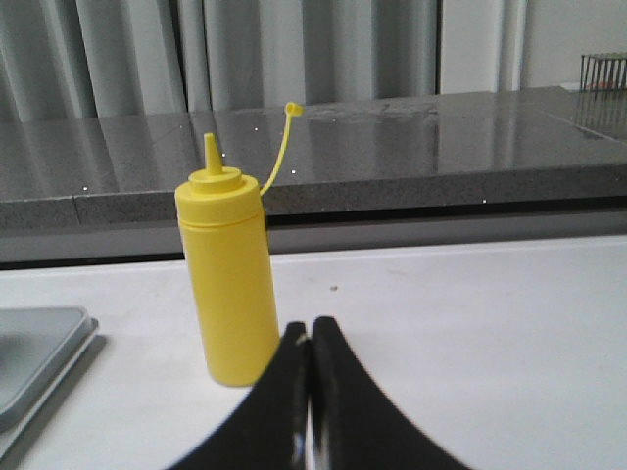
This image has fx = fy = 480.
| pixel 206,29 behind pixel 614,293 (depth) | 0.616 meters |
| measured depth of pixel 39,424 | 0.366 meters |
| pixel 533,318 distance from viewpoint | 0.447 meters |
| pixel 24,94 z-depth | 1.158 meters |
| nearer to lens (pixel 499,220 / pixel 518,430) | Pixel 518,430 |
